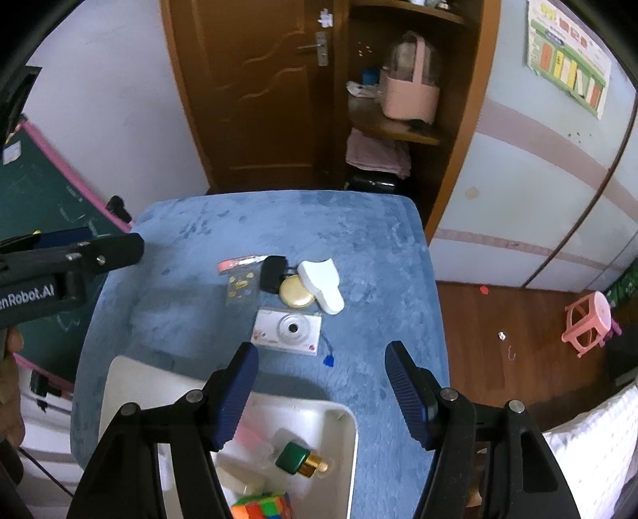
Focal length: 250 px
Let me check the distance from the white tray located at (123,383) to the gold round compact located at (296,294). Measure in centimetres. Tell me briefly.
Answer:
approx 28.5 centimeters
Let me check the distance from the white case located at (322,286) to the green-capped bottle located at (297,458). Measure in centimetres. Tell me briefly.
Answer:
approx 22.2 centimeters
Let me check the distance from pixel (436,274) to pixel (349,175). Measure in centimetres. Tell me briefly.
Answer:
approx 60.6 centimeters
